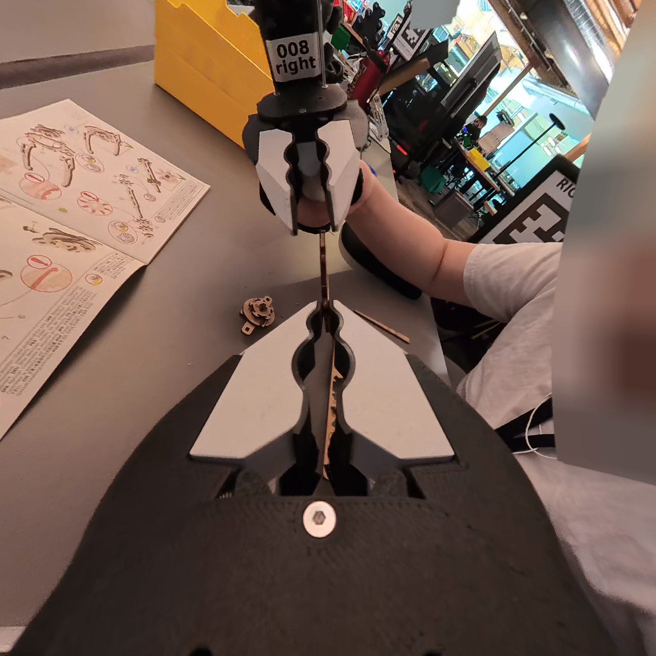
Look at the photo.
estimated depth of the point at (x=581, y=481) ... 240 mm
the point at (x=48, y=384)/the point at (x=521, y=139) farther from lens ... the point at (x=521, y=139)
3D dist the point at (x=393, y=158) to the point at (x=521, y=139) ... 4556 mm
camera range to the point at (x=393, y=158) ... 1935 mm
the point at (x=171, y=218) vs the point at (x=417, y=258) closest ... the point at (x=171, y=218)
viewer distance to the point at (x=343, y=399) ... 79 mm
